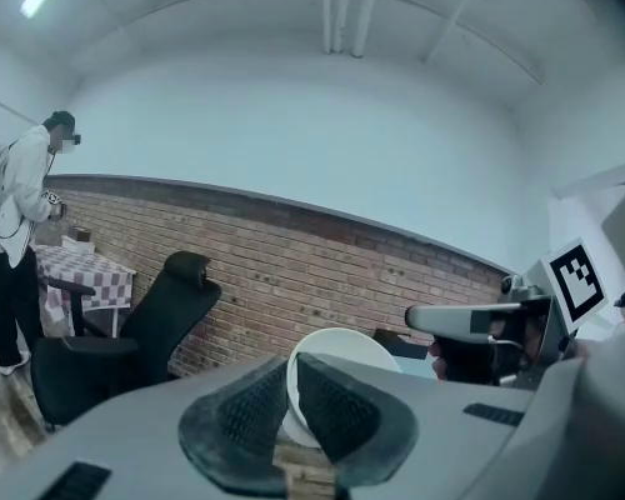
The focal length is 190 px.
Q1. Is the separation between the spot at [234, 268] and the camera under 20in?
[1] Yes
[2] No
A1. [2] No

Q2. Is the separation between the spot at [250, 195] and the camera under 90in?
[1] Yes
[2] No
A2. [1] Yes

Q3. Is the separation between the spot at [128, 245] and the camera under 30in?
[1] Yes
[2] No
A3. [2] No

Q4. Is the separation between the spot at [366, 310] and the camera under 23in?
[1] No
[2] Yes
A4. [1] No

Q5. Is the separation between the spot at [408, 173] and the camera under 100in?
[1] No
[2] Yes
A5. [2] Yes

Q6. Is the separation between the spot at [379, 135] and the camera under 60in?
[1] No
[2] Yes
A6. [2] Yes

